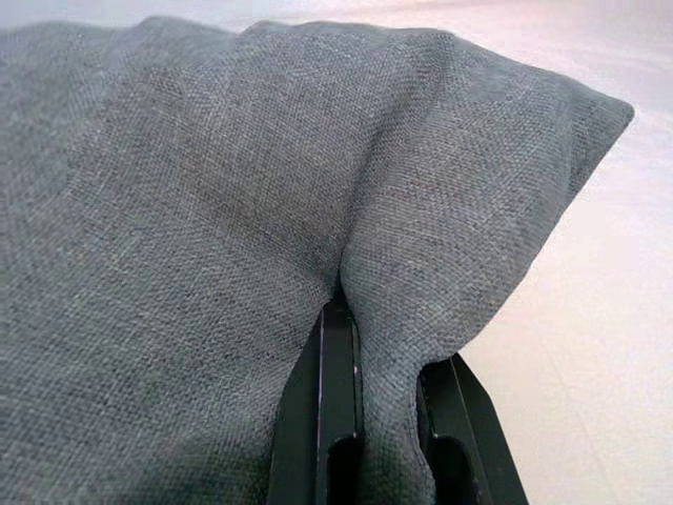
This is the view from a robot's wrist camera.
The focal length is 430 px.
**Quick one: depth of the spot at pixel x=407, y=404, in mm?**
About 66 millimetres

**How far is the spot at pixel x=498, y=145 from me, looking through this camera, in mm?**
About 85 millimetres

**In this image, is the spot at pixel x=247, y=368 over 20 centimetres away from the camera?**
No

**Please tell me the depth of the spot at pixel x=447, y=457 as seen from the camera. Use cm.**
About 6.3 centimetres

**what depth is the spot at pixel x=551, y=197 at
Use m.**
About 0.081 metres

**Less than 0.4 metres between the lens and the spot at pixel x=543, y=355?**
Yes

